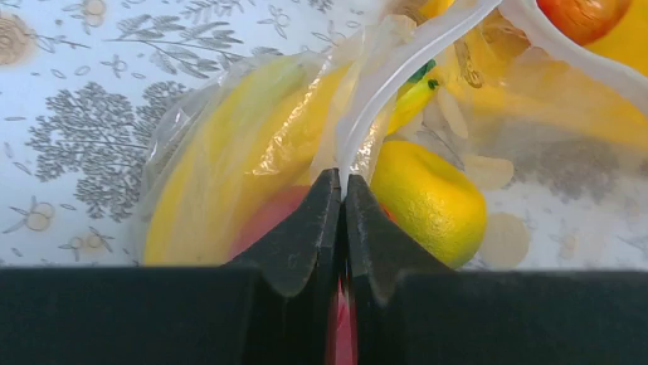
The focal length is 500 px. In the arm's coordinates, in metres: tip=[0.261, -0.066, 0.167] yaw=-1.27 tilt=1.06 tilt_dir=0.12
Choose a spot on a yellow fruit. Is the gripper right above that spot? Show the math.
Yellow fruit: at (430, 199)
Going straight down, the gripper lands at: (268, 193)
Error right in the picture ≈ 0.064 m
Error up in the picture ≈ -0.004 m
Picture right, in the arm's axes = (cos(yaw), sin(yaw)) = (cos(-1.27), sin(-1.27)) = (0.296, -0.955)
Picture up, in the arm's axes = (-sin(yaw), cos(yaw)) = (0.955, 0.296)
Move = error right × picture right + error up × picture up = 0.064 × (0.296, -0.955) + (-0.004) × (0.955, 0.296) = (0.015, -0.062) m
Goal = tip + move = (0.261, -0.066) + (0.015, -0.062) = (0.276, -0.128) m
Distance to move = √(0.015² + (-0.062)²) = 0.064 m
Lined up (within 0.02 m)? 0.064 ≥ 0.02, so no
